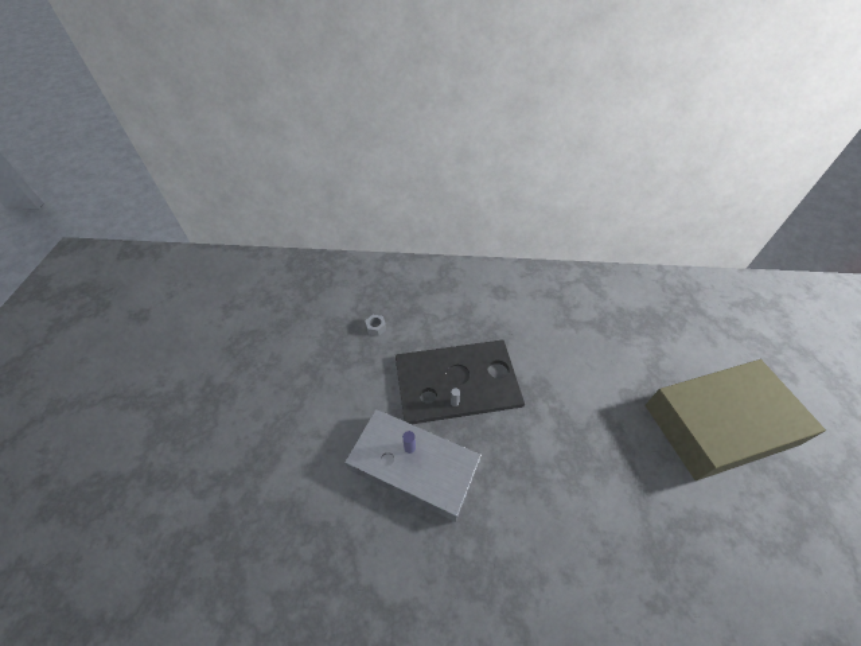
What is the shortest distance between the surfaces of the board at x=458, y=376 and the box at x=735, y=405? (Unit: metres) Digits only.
0.15
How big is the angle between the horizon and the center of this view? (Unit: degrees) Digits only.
52
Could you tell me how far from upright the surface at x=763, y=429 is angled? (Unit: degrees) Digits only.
90
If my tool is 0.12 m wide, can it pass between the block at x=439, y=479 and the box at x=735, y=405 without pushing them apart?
yes
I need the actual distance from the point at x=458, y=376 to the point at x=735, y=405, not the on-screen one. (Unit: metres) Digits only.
0.32
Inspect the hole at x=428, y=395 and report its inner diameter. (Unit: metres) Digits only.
0.02
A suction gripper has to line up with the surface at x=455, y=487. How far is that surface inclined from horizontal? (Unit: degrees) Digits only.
0
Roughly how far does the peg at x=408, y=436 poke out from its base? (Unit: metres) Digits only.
0.03
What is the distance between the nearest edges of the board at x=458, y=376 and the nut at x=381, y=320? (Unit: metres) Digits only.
0.04
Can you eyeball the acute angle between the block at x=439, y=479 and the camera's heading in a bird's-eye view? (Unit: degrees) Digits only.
65
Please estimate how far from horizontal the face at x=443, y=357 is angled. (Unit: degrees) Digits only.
0
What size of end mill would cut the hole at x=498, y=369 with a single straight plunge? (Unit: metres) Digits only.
0.03
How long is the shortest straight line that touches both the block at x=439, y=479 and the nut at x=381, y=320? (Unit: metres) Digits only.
0.12
